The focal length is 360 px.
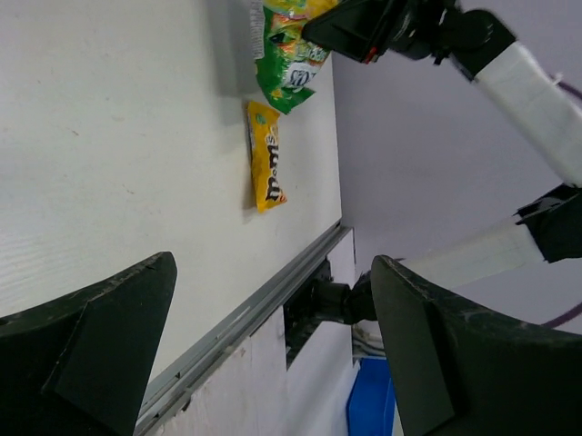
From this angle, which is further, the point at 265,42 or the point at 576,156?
the point at 576,156

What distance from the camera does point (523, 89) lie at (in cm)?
40.0

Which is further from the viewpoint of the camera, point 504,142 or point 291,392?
point 504,142

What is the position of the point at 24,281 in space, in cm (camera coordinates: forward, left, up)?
(20.2, 14.9, -3.4)

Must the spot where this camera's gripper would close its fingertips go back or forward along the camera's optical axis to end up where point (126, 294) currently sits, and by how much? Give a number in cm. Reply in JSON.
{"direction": "back", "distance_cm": 4.3}

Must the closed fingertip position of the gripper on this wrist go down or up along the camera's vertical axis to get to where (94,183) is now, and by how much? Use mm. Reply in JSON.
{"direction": "up", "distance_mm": 43}

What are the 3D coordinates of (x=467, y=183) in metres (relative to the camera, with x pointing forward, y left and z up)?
(0.727, -0.377, 0.079)

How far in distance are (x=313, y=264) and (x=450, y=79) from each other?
453mm

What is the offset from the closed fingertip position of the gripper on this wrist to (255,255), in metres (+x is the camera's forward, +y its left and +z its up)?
(0.297, 0.030, -0.026)

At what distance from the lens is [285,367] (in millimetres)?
533

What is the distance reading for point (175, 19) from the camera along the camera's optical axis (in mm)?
308

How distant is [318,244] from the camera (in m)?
0.674

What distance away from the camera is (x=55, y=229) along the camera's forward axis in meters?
0.217

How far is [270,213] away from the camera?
481 millimetres

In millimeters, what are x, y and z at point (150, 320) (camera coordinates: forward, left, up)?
(125, 47, -35)

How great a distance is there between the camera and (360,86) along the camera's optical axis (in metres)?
0.761

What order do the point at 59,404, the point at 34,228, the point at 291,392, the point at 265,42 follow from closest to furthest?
the point at 59,404 < the point at 34,228 < the point at 265,42 < the point at 291,392

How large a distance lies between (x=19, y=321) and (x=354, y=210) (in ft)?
2.615

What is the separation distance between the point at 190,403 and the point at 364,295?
11.73 inches

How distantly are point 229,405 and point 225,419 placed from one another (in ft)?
0.046

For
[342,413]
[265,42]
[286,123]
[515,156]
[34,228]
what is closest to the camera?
[34,228]

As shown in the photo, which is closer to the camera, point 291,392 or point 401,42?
point 401,42

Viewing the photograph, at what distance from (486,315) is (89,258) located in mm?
238

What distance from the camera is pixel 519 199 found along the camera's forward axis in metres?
0.697

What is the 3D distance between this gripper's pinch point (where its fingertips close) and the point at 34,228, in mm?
152

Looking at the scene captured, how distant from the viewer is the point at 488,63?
0.406 m

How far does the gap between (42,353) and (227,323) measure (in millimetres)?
336
